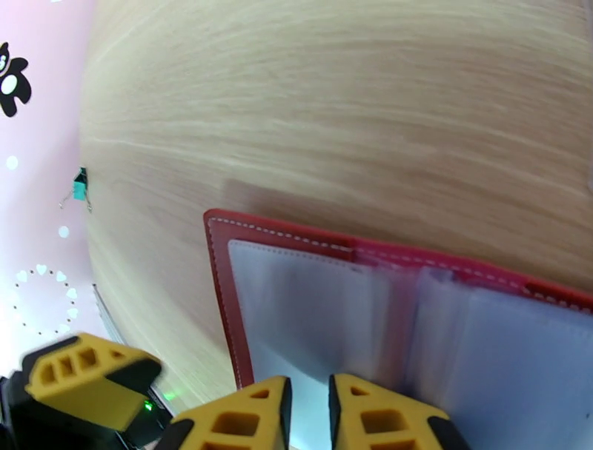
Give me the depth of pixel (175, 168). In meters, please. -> approximately 0.14 m
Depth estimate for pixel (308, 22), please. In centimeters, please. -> approximately 7 cm
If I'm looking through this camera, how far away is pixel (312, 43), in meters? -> approximately 0.08 m
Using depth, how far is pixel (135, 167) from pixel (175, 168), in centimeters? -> approximately 7 cm
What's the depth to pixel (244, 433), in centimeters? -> approximately 7 cm
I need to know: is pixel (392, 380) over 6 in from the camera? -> no
